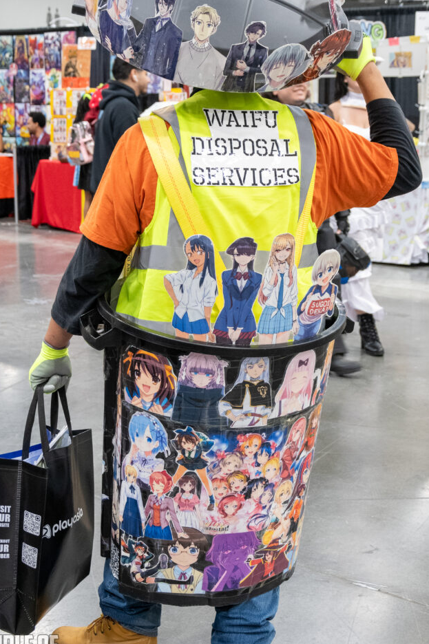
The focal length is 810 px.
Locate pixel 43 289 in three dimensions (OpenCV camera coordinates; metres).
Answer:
(-1.22, -0.23, 5.76)

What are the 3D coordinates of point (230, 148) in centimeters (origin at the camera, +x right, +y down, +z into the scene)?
(3, -29, 136)

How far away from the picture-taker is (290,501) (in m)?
1.57

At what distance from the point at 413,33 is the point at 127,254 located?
24.8 feet

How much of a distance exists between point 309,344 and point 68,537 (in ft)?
1.98

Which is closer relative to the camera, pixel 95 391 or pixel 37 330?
pixel 95 391

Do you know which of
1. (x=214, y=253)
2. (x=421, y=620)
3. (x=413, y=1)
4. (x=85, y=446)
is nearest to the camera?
(x=214, y=253)

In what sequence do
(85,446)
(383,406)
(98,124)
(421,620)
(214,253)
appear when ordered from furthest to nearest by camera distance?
(98,124), (383,406), (421,620), (85,446), (214,253)

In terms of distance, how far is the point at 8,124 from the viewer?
1176cm

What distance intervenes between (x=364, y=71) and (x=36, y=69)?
10.0m

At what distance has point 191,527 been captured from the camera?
1.49 meters

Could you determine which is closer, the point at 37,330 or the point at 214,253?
the point at 214,253

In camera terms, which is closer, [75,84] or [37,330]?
[37,330]

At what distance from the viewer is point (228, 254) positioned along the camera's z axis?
1.36m

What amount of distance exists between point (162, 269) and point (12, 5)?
556 inches

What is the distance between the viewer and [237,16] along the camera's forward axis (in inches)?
49.9

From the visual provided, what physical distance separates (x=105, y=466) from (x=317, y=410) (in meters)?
0.46

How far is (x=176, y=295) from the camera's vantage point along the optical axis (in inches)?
54.6

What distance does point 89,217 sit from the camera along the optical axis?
1.44 metres

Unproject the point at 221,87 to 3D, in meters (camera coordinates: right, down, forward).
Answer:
(0.01, -0.39, 1.32)

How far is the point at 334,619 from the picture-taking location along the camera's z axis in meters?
2.02

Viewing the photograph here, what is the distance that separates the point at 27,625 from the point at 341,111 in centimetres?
307

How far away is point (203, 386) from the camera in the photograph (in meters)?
1.42
